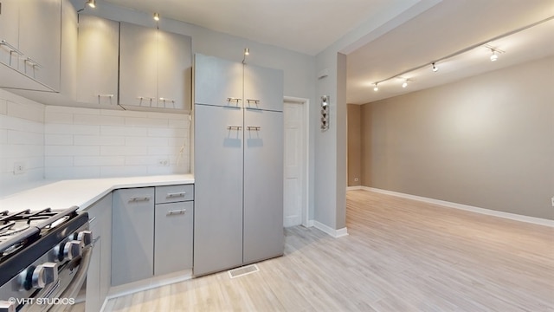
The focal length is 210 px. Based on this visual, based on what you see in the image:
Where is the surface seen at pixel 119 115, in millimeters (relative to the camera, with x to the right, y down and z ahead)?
(-1668, -425, 2248)

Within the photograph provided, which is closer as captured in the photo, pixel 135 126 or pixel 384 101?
pixel 135 126

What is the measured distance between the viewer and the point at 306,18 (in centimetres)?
248

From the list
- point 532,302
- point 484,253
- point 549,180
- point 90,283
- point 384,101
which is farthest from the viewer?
point 384,101

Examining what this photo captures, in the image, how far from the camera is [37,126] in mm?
1912

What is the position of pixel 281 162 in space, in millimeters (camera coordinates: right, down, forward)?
(55, 74, 2441)

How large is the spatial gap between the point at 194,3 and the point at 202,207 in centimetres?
208

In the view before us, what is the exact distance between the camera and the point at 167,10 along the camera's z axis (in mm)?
2307

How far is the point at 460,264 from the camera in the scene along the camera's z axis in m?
2.32

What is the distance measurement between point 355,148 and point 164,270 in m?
6.32

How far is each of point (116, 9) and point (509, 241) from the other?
5.62m

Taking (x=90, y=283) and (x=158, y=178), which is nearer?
(x=90, y=283)

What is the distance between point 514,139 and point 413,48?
8.73 feet

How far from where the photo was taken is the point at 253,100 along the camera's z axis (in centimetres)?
228

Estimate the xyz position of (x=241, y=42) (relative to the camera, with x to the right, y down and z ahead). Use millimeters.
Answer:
(-476, -1546, 2893)

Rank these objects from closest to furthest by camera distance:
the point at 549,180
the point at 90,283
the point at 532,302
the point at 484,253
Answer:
the point at 90,283 → the point at 532,302 → the point at 484,253 → the point at 549,180

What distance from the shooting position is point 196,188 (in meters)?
2.03

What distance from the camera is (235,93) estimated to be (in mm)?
2195

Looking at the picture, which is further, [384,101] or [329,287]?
[384,101]

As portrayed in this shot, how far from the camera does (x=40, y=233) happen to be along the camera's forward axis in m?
0.78

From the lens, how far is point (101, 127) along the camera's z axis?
7.18ft

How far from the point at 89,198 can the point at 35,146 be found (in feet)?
3.90

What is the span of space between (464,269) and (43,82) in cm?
399
